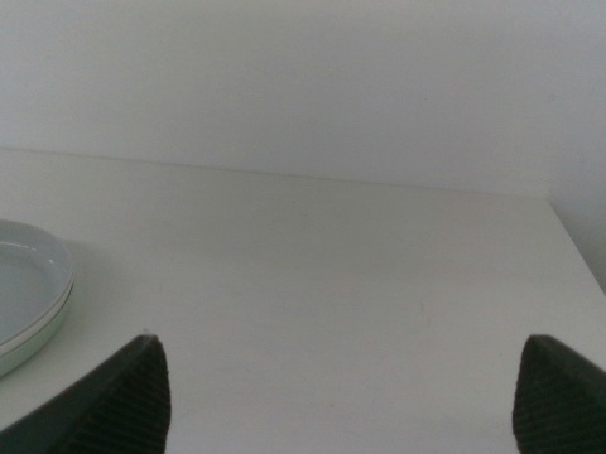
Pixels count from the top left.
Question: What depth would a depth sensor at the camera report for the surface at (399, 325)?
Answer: Measured from the camera, the surface at (399, 325) is 41.3 centimeters away.

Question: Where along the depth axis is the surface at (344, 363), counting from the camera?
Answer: The z-distance from the camera to the surface at (344, 363) is 37.7 centimeters.

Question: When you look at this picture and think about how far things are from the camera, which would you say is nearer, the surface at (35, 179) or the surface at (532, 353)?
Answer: In this photo, of the surface at (35, 179) and the surface at (532, 353), the one closer to the camera is the surface at (532, 353).

